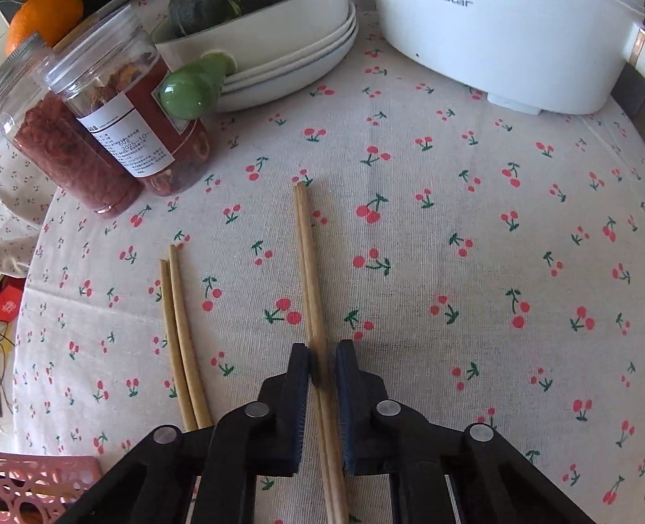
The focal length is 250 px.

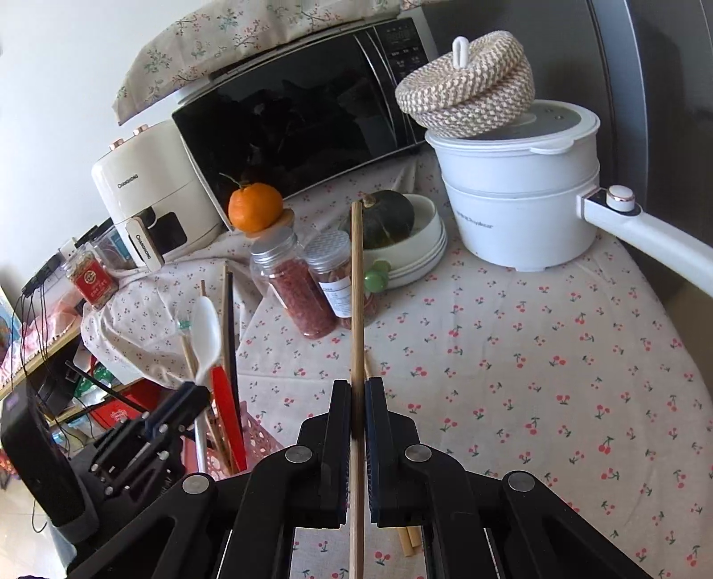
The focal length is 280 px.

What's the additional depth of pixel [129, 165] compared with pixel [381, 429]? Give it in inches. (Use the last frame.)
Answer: 16.0
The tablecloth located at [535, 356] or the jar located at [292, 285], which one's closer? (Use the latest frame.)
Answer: tablecloth
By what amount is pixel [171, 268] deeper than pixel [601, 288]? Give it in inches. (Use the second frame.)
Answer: 11.2
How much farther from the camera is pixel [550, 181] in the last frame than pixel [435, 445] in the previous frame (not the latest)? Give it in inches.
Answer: 9.2
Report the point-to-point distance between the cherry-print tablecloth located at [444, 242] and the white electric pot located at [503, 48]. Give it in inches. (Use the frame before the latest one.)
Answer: 5.0
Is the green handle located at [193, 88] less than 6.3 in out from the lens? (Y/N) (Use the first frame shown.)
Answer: Y
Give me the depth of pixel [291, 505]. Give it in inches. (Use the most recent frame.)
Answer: 2.5
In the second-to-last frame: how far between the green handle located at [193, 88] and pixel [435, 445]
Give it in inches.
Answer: 6.6
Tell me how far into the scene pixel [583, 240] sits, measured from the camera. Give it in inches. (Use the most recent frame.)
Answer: 13.8
